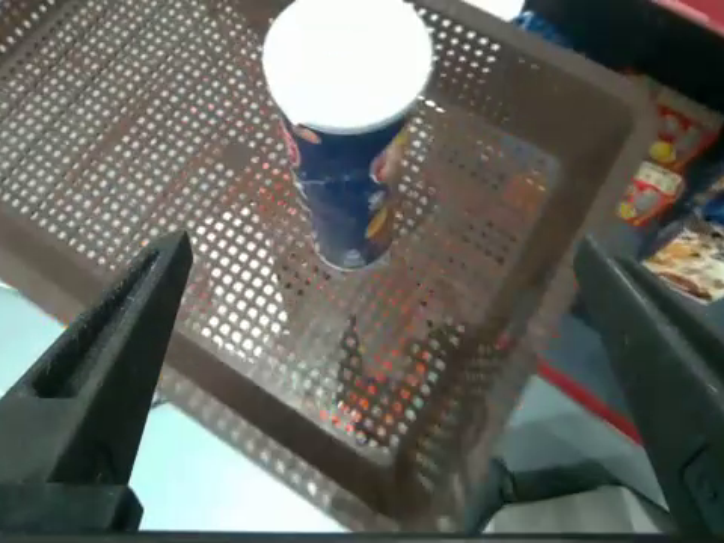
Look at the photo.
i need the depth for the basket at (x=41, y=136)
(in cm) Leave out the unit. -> 42
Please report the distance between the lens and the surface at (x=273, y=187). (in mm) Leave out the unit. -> 418
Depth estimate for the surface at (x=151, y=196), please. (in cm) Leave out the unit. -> 41
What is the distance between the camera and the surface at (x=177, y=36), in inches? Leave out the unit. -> 17
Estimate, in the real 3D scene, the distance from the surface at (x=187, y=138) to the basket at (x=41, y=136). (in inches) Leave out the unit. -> 5
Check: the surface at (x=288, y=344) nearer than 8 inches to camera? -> No
